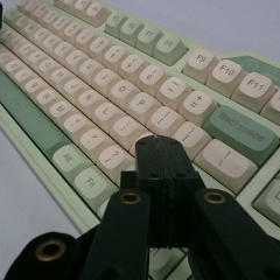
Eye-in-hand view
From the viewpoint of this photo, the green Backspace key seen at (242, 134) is 0.130 m away.
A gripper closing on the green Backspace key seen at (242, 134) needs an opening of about 0.018 m.
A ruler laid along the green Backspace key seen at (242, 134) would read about 0.037 m.
